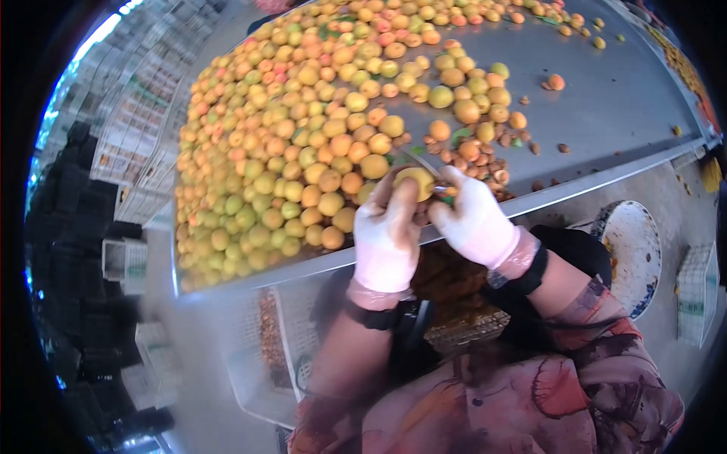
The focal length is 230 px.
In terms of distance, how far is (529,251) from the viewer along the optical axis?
217mm

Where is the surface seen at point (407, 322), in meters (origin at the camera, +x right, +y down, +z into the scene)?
(0.033, 0.104, 0.260)

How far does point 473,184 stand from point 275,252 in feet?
1.17

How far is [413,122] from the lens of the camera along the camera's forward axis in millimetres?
489

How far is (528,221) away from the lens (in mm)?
665

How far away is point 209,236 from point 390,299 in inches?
15.58

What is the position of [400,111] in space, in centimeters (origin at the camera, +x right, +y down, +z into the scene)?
(4.5, -27.1, 46.1)

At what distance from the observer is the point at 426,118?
46.3 cm

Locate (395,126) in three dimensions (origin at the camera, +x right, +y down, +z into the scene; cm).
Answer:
(2.8, -19.9, 39.5)

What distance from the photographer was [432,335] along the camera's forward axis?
612 millimetres

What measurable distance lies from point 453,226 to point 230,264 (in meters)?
0.43

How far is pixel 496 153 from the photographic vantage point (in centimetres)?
36.5

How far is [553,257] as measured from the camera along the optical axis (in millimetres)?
219

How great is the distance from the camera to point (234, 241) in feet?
1.39

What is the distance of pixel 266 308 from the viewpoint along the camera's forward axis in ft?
2.82

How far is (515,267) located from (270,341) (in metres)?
0.92
